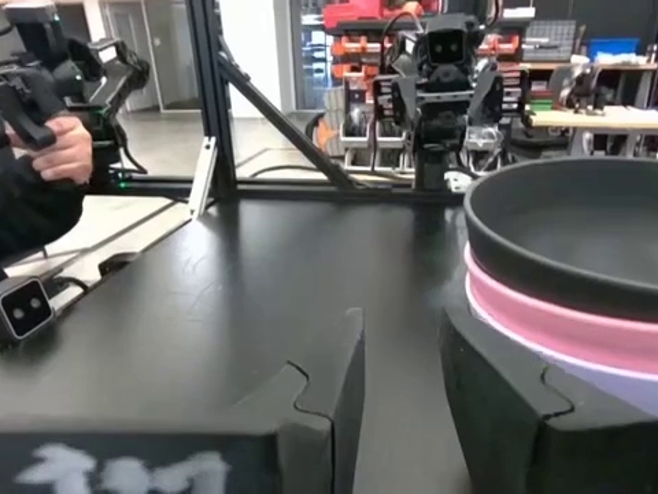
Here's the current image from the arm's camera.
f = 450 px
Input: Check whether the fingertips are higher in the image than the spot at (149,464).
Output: Yes.
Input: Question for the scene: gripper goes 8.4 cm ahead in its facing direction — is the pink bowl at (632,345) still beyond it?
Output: No.
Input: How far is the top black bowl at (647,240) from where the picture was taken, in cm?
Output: About 23.5 cm.
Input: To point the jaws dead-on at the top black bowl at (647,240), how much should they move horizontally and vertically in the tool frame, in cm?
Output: 14.4 cm right / 2.3 cm down.
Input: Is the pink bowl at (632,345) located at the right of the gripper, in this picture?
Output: Yes.
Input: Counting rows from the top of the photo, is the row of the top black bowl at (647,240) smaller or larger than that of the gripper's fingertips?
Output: Smaller.
